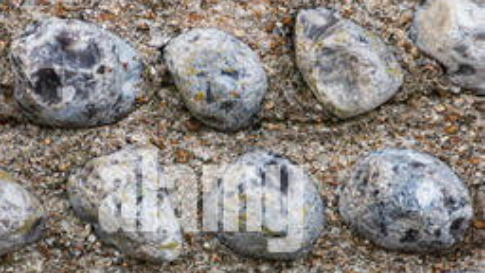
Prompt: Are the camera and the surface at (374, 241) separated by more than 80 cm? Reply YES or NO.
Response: YES.

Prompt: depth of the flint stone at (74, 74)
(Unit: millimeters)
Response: The flint stone at (74, 74) sits about 1142 mm away.

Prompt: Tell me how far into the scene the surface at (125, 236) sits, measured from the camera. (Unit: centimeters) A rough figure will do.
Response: Estimated at 116 cm.

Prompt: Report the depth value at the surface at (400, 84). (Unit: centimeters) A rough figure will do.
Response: The surface at (400, 84) sits about 118 cm away.

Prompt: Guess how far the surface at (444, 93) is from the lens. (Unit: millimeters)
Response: 1185 mm or so.

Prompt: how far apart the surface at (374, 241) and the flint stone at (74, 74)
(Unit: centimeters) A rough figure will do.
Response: I get 27 cm.

